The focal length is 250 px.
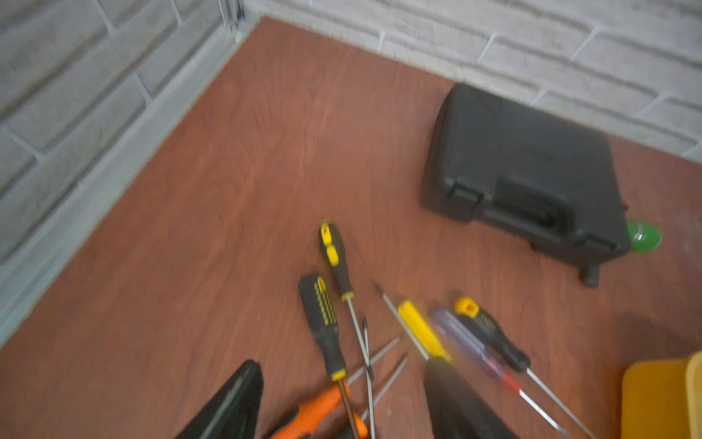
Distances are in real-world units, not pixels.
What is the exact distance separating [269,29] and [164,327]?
0.503m

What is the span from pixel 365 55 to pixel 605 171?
1.365 feet

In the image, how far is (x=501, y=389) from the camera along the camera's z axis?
25.6cm

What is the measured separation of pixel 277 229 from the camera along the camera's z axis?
29.8 cm

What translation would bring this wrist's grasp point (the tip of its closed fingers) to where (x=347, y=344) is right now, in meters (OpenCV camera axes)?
(0.002, 0.065, 0.159)

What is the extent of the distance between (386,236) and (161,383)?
26.4cm

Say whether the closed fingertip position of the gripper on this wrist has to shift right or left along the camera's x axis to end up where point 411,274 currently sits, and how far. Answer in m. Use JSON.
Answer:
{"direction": "right", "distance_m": 0.079}

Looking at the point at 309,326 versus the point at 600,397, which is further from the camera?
the point at 600,397

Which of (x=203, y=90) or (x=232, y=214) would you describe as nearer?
(x=232, y=214)

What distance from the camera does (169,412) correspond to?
0.213 m

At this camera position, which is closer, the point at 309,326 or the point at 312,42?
the point at 309,326

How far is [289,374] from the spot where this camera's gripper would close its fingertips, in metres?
0.173

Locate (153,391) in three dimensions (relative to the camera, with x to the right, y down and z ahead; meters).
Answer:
(-0.170, 0.138, 0.217)

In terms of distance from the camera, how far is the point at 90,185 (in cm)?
32.7

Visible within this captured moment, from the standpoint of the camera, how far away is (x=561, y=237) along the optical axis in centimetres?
29.1

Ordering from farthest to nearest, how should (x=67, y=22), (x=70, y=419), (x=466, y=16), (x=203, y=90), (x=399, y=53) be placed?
(x=399, y=53)
(x=466, y=16)
(x=203, y=90)
(x=67, y=22)
(x=70, y=419)

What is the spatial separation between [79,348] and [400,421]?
0.995 feet

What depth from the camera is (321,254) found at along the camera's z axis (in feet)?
0.958

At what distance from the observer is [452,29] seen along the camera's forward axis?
1.452ft

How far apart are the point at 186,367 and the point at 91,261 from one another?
0.150 meters

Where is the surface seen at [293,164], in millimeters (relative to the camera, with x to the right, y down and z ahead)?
(-73, -79, 345)

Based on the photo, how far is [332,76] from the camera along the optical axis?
0.436 metres

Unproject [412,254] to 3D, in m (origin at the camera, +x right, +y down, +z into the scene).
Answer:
(0.084, 0.034, 0.308)

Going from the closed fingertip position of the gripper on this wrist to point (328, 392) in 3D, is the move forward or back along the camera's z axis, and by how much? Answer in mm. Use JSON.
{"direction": "forward", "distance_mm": 128}

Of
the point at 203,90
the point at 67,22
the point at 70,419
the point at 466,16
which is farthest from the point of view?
the point at 466,16

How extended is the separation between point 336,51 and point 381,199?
1.039ft

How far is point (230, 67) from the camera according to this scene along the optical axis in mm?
414
